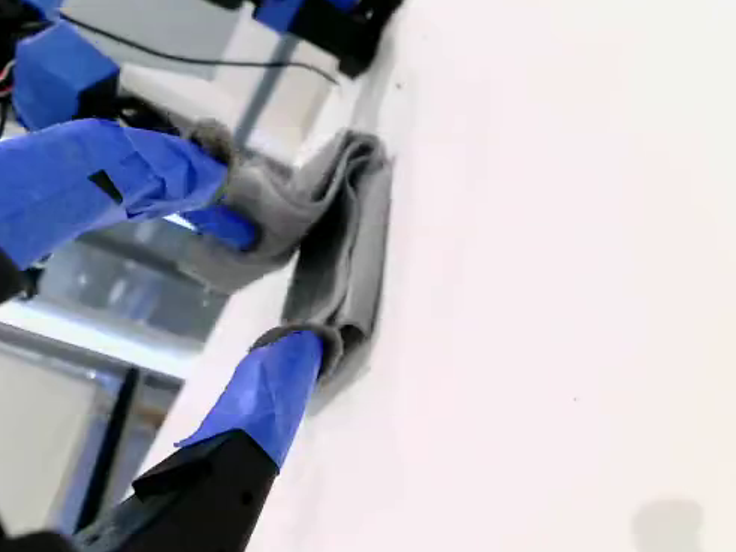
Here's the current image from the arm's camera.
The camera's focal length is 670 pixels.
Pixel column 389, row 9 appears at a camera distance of sixty-seven centimetres.
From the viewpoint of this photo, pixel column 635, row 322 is twenty centimetres away.
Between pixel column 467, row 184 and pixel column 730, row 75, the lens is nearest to pixel column 730, row 75.
